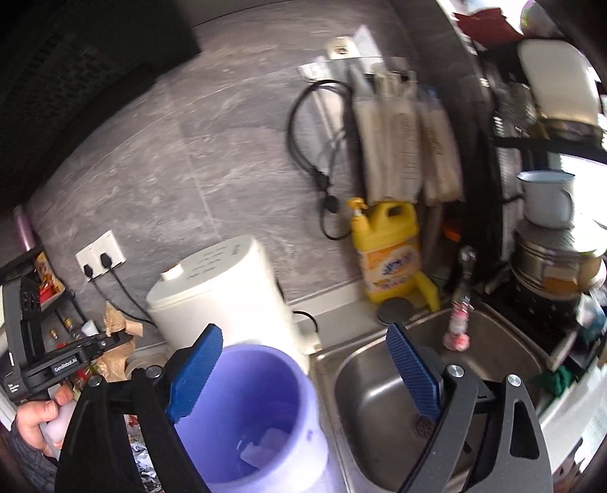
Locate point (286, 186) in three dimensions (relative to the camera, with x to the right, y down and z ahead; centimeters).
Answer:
(-3.5, -14.8, 45.6)

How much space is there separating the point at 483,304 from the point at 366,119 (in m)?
0.441

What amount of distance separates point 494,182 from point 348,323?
1.457ft

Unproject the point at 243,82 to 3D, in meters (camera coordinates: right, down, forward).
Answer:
(-0.121, -0.360, 0.361)

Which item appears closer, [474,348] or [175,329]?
[175,329]

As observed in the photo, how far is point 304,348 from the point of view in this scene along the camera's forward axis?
40.8 centimetres

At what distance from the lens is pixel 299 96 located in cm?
38.9

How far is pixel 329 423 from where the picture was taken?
29.2 centimetres

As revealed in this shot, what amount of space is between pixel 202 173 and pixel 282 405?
17.59 inches

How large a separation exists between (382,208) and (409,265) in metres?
0.140

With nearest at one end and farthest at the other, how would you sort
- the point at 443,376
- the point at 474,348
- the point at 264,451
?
the point at 443,376, the point at 264,451, the point at 474,348

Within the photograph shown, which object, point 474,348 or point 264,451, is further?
point 474,348

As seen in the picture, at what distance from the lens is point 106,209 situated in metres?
0.396

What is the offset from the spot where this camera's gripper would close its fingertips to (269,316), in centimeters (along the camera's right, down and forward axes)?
(-4.8, 4.2, 18.5)

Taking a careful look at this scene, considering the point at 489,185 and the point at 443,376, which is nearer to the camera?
the point at 443,376

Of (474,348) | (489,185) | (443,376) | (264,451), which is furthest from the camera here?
(474,348)

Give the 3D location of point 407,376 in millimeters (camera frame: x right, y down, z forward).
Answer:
(43, 48, 81)

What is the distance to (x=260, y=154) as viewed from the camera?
42.5cm

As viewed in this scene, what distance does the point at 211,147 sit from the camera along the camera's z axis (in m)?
0.403

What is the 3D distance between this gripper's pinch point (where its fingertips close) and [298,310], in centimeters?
41.1

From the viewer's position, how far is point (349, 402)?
1.265 ft

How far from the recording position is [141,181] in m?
0.397

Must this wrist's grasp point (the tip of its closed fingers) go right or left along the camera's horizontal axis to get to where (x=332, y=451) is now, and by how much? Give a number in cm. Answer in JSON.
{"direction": "right", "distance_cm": 4.0}

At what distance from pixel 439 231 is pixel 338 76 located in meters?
0.420

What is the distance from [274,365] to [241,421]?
14.6 cm

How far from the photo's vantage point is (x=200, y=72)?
333 millimetres

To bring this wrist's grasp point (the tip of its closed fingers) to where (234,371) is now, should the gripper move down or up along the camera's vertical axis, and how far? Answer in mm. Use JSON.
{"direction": "down", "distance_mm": 114}
